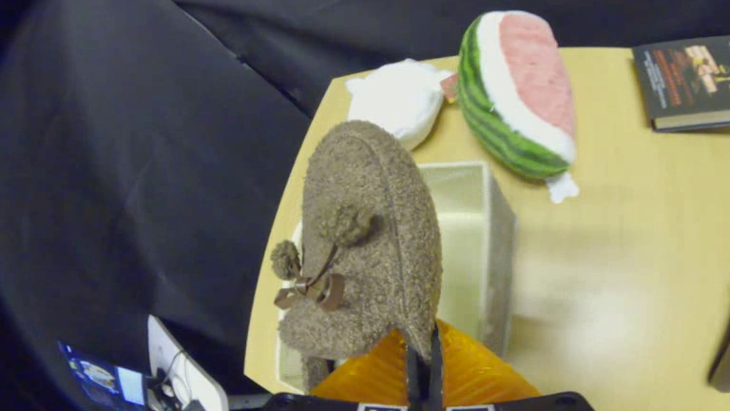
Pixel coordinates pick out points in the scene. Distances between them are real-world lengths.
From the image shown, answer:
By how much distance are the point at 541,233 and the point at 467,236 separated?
0.10 m

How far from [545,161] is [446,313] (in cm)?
24.3

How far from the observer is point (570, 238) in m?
0.31

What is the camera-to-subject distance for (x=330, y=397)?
8.0cm

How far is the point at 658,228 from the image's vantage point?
0.24 meters

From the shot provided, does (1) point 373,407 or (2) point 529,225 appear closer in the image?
(1) point 373,407

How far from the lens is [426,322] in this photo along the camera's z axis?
0.386ft

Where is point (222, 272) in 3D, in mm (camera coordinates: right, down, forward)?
(-507, 265, 963)

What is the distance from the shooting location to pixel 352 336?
4.77 inches

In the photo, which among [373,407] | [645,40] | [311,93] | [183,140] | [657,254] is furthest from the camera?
[311,93]

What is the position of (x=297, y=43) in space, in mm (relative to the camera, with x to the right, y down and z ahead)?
(-212, -491, 710)

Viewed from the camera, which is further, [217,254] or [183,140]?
[217,254]

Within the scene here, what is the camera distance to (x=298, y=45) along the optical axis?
2.350 feet

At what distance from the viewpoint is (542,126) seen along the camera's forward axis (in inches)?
10.93

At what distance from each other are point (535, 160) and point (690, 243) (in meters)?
0.24

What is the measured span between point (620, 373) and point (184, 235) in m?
1.07

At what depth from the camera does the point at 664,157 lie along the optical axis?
0.25 meters

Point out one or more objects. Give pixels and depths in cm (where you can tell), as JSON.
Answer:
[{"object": "brown fuzzy shoe", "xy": [364, 223]}, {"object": "white plush", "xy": [398, 99], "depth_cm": 42.5}, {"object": "clear storage box", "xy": [484, 242]}, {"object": "yellow table", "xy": [635, 271], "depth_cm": 24.1}, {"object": "watermelon-slice plush", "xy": [521, 94], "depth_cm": 28.4}]
